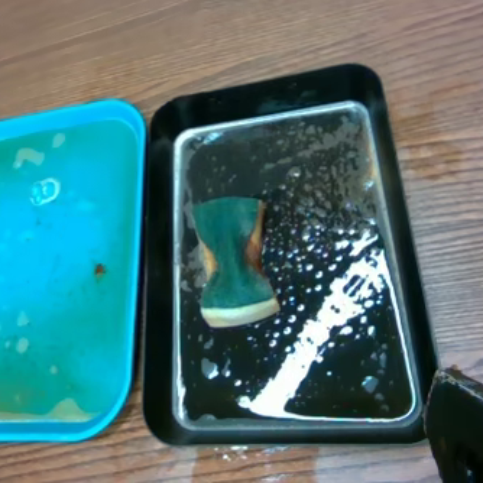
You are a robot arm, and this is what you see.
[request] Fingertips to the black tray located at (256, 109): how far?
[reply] My estimate: 33.8 cm.
